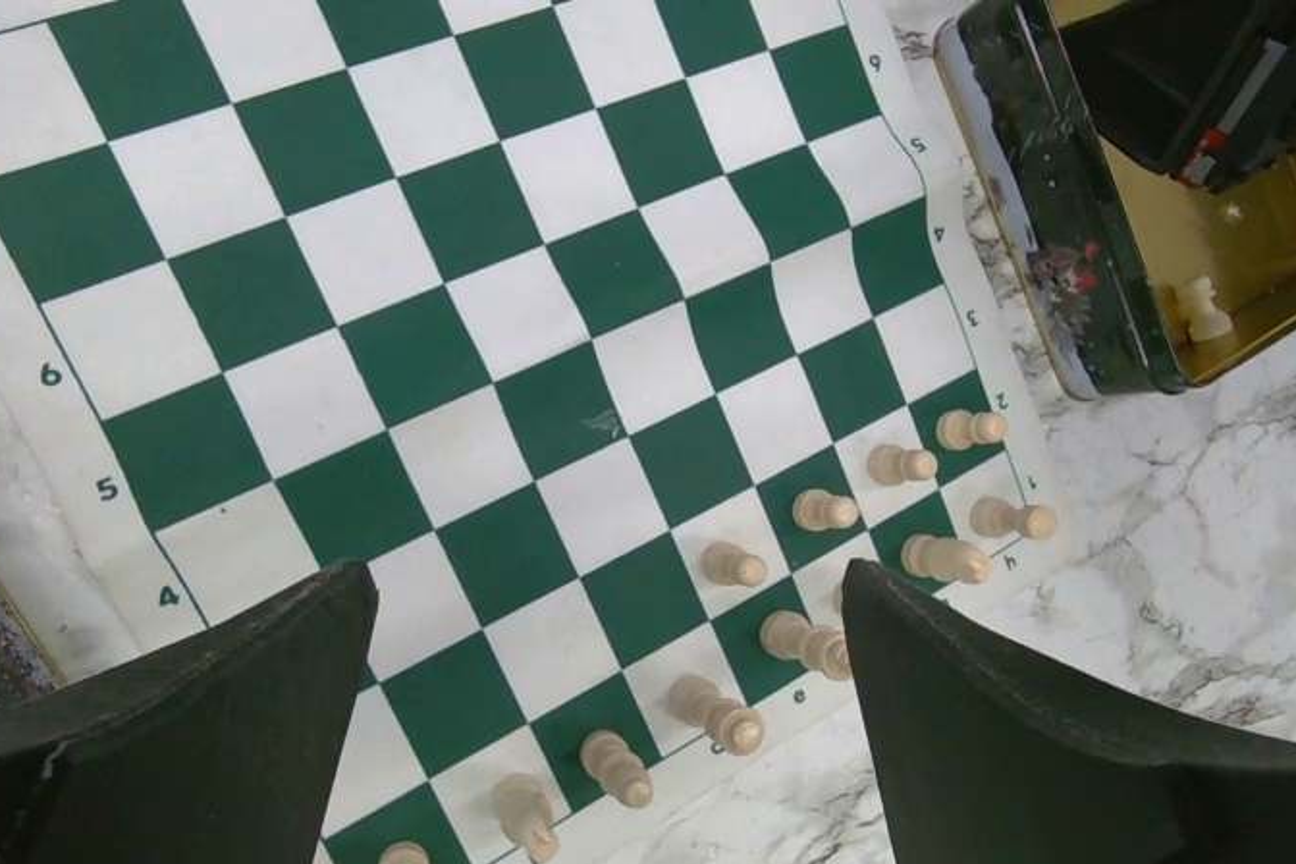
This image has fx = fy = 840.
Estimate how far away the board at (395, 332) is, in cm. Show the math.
Real span: about 33.4 cm
Edge pixels: (66, 514), (897, 57)
Span in pixels = sqrt((897 - 66)^2 + (514 - 57)^2) = 948 px
Depth = focal length * real span / span in pixels = 840 * 33.4 / 948 = 29.6 cm
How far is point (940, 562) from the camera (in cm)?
31.3
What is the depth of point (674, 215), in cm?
30.1
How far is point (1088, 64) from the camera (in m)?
0.313
